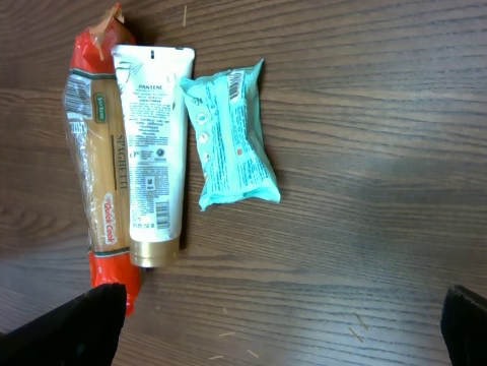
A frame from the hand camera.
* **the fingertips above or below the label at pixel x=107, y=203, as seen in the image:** below
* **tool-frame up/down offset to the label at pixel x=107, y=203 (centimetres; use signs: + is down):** 8.3
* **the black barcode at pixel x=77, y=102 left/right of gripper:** left
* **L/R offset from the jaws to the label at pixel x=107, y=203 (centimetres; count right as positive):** -17.3
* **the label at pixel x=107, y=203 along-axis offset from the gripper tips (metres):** 0.211
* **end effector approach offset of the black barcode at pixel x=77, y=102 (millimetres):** 240
